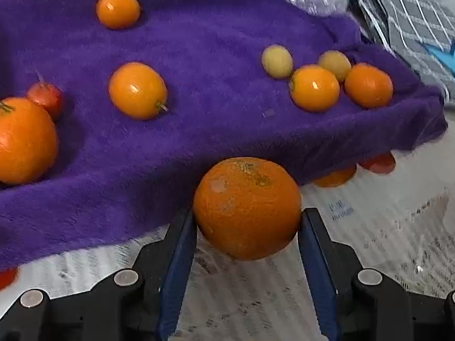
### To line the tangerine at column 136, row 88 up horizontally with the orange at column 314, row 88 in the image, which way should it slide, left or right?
Right.

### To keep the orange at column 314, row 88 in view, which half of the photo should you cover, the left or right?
Left.

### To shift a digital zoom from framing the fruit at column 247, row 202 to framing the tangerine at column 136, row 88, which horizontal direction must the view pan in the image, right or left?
Left.

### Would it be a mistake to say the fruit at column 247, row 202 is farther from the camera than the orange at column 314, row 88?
Yes.

